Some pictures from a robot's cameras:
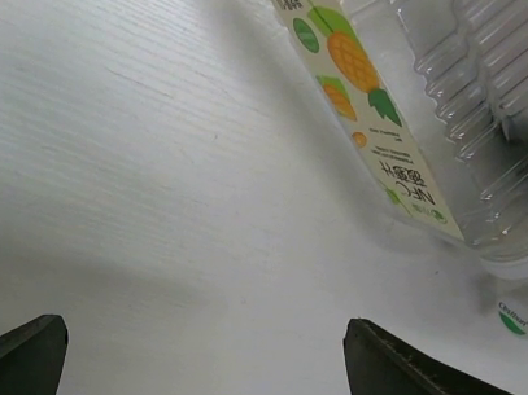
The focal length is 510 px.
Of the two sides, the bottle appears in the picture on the right.
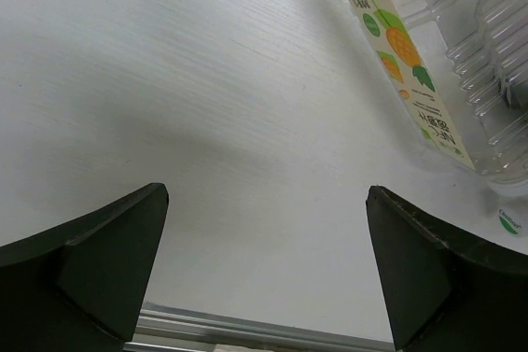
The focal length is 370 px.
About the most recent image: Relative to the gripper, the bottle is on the right.
